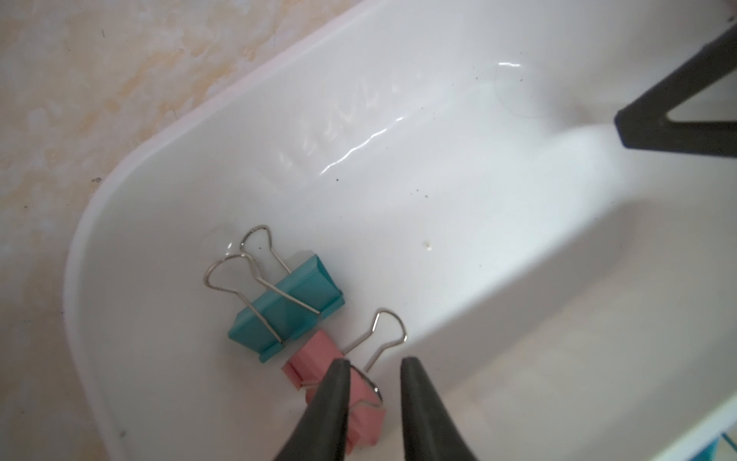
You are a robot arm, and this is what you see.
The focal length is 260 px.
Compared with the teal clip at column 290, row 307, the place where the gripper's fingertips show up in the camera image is lower.
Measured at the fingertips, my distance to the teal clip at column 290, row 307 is 5.7 cm.
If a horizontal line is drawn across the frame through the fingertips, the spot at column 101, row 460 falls below it.
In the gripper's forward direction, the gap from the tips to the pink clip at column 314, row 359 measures 2.4 cm.
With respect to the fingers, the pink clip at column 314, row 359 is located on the left.
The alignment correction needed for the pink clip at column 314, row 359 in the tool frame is 2.8 cm to the left and 2.3 cm down.
